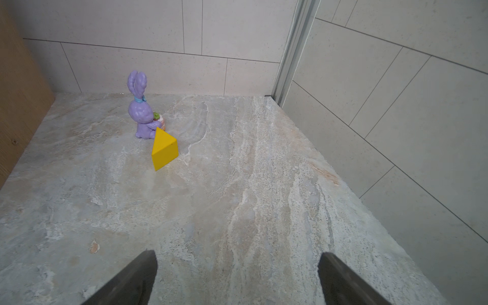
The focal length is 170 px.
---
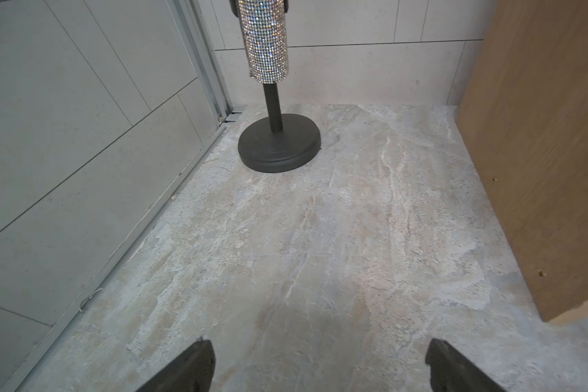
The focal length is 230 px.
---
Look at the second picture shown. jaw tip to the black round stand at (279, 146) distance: 0.241 m
